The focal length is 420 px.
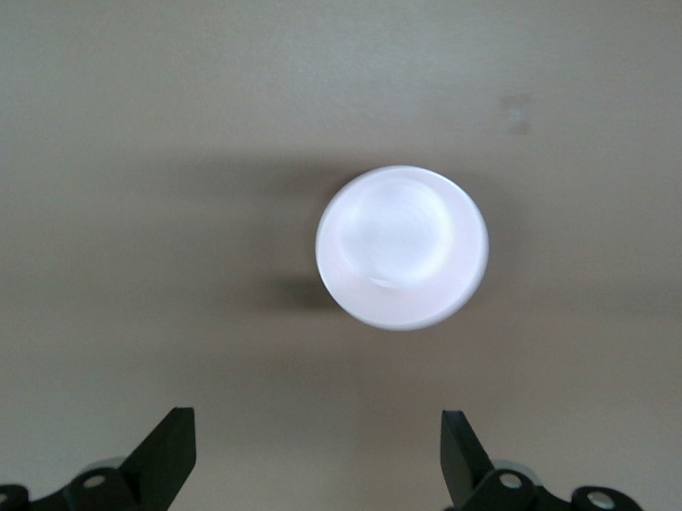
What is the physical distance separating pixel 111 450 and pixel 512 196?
43.3 cm

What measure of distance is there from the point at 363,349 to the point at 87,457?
294 millimetres

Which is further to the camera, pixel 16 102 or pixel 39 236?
pixel 39 236

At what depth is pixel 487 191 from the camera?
1.047 ft

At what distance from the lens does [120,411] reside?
0.388 m

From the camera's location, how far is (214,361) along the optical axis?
1.213ft

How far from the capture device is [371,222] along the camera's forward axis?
0.325 meters

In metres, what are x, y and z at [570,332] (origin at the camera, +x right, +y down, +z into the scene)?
(0.199, 0.067, 0.357)

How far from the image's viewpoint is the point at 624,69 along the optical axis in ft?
0.946

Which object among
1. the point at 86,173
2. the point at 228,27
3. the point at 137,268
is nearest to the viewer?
the point at 228,27

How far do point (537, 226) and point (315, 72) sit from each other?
0.676 ft

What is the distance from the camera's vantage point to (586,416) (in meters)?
0.383

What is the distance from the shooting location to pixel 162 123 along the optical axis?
30.5 cm

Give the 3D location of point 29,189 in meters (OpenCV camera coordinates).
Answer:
(-0.239, -0.051, 0.322)

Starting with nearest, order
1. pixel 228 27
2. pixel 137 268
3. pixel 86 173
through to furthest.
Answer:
pixel 228 27
pixel 86 173
pixel 137 268

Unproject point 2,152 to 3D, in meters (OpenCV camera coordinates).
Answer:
(-0.252, -0.077, 0.313)

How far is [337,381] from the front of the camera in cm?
37.4

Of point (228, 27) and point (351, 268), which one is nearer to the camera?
point (228, 27)

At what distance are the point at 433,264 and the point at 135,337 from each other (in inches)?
10.36

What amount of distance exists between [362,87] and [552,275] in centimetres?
21.4

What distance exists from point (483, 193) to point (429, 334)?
127mm

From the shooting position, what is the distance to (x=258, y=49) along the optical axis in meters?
0.289

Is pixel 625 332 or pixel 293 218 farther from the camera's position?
pixel 625 332
